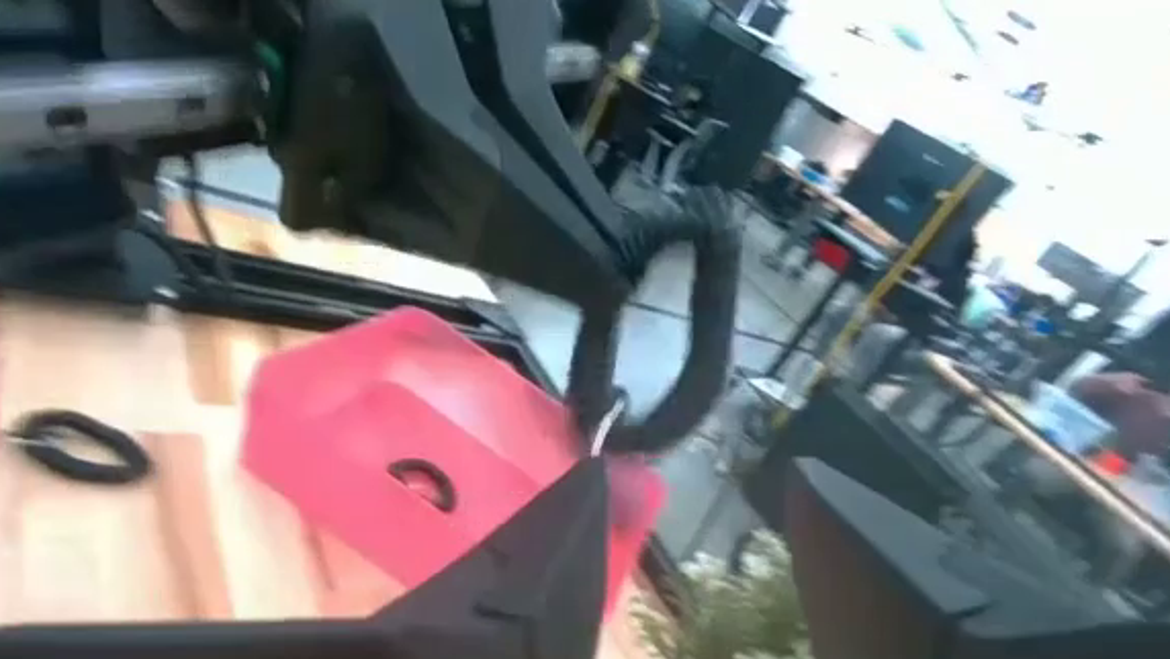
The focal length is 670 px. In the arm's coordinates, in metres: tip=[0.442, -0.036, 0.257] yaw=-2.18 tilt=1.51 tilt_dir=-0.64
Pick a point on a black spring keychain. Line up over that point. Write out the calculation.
Black spring keychain: at (41, 428)
Where the gripper would land: below the image
Offset right in the image ≈ -0.230 m
Offset up in the image ≈ 0.210 m
Image right, in the arm's axes = (cos(yaw), sin(yaw)) = (cos(-2.18), sin(-2.18)) = (-0.572, -0.820)
Image up, in the arm's axes = (-sin(yaw), cos(yaw)) = (0.820, -0.572)
Move = offset right × image right + offset up × image up = -0.230 × (-0.572, -0.820) + 0.210 × (0.820, -0.572) = (0.304, 0.068) m
Target = tip + move = (0.442, -0.036) + (0.304, 0.068) = (0.746, 0.032) m
Distance to move = √(0.304² + 0.068²) = 0.312 m
Lined up to begin with (within 0.02 m)? 0.312 ≥ 0.02, so no
